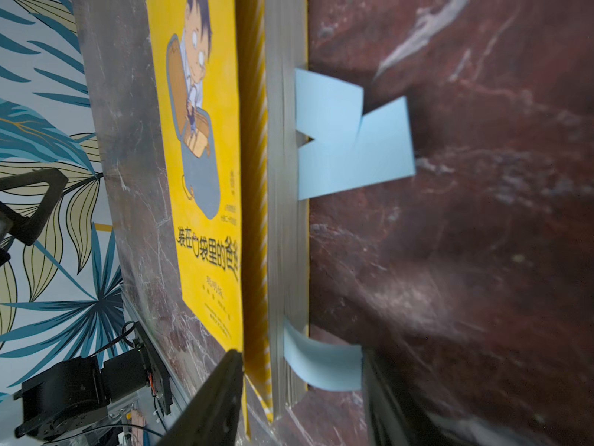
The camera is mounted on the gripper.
distance pixel (286,424) and the blue sticky note near (325,367)
=> The distance is about 90 millimetres.
Need depth of pixel (174,76) from the camera.
=> The depth is 149 millimetres.
Please report the distance between the lens and the blue sticky note near (325,367).
=> Looks like 93 millimetres.
For pixel (128,220) and pixel (286,424), whose distance to the camera is larger?
=> That would be pixel (128,220).
